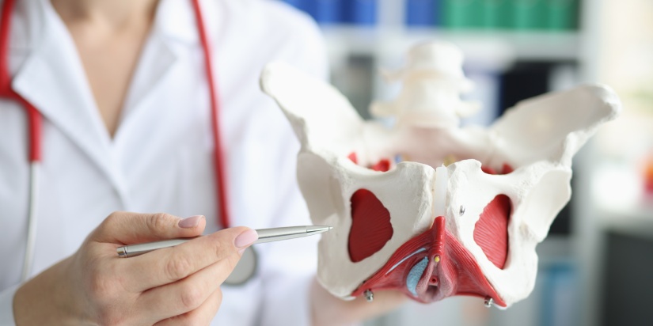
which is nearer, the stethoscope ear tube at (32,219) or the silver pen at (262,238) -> The silver pen.
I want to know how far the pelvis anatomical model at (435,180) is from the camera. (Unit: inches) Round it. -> 23 in.
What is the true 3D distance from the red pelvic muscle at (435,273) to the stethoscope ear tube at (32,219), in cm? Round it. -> 37 cm.
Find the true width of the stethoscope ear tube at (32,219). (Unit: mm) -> 5 mm.
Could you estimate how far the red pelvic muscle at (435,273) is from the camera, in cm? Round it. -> 59 cm.
